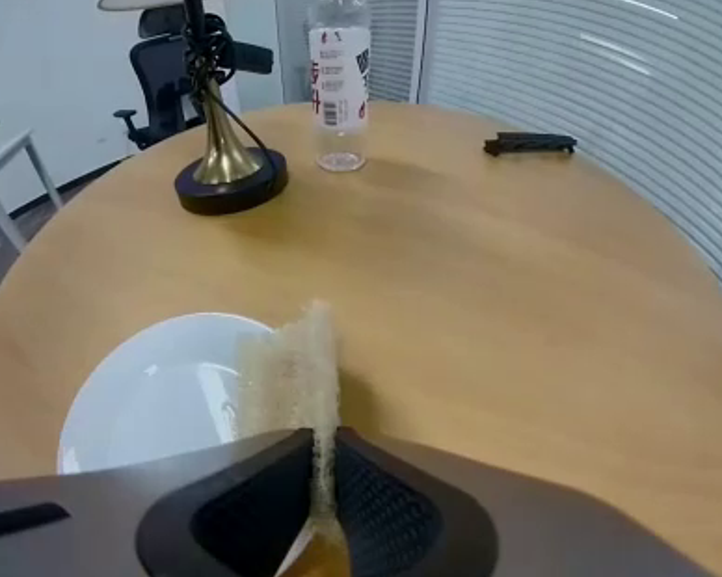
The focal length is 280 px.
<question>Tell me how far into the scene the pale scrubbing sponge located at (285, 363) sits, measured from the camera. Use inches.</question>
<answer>That's 4.6 in.</answer>
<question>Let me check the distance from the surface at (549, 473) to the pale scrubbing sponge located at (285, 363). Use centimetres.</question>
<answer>approx 15.5 cm</answer>
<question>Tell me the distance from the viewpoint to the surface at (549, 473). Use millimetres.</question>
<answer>It's roughly 124 mm from the lens.</answer>
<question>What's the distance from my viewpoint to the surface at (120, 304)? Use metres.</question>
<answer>That's 0.179 m.</answer>
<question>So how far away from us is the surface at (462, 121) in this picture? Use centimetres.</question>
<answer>About 55.7 cm.</answer>
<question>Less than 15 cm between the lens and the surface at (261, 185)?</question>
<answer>no</answer>
